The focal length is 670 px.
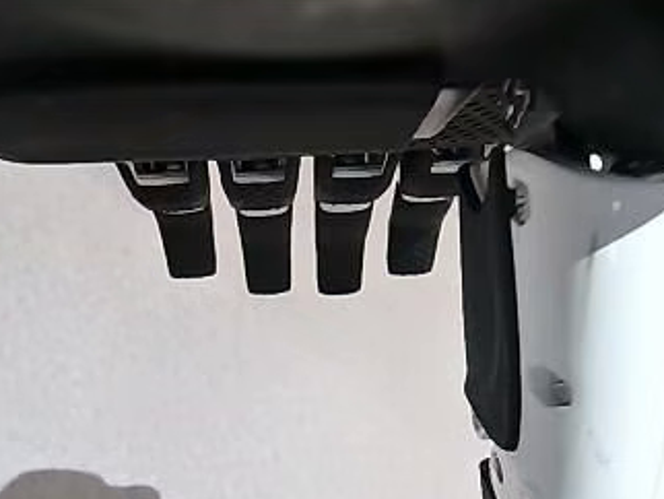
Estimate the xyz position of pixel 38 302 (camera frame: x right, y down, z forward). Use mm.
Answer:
(-266, 48, 588)

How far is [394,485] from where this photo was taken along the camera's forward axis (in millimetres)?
676

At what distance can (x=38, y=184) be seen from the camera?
66.0 cm

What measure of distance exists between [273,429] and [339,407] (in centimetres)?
8.8

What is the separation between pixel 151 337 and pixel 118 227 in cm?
12.5

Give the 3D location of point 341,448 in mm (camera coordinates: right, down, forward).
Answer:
(9, 206, 670)

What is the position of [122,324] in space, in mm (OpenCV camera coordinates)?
(-200, 72, 621)

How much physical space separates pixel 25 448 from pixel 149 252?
24.0 centimetres

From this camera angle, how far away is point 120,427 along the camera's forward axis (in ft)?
1.84

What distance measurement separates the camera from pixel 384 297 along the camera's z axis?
82.9cm

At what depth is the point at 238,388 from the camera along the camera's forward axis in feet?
2.14

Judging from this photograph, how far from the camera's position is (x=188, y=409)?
0.61m

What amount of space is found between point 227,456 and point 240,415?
4.6 cm

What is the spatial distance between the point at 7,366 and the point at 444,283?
22.00 inches

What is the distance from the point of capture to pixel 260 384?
2.190 feet

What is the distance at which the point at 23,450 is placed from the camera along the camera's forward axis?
1.671 feet

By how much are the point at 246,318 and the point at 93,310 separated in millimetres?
163

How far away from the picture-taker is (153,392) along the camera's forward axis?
23.59 inches
